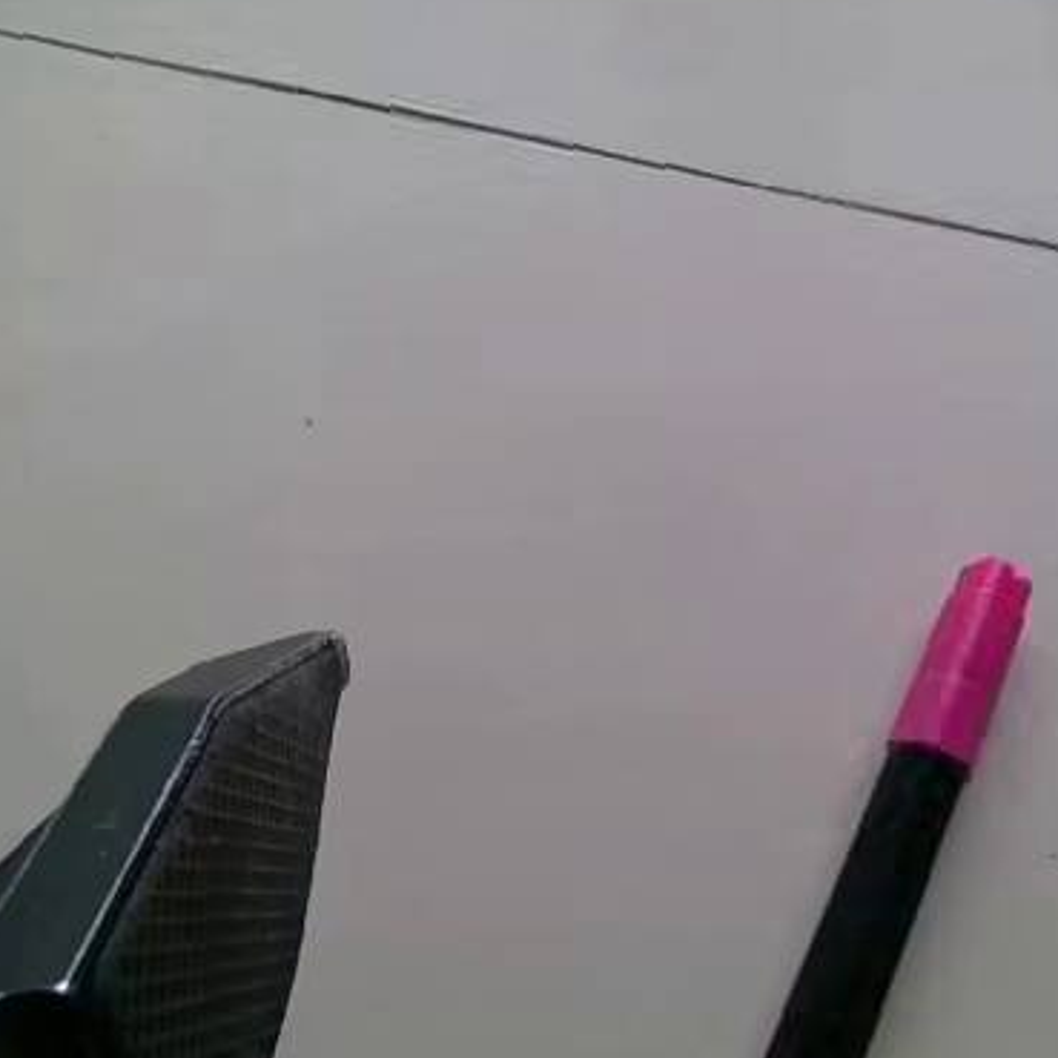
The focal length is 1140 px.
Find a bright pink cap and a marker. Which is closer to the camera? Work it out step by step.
Bright pink cap: at (973, 652), depth ≈ 16.6 cm
Marker: at (832, 976), depth ≈ 14.5 cm
Comparison: 14.5 < 16.6
Answer: marker
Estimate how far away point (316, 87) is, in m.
0.251
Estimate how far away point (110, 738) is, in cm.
7.3
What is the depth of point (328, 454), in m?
0.199
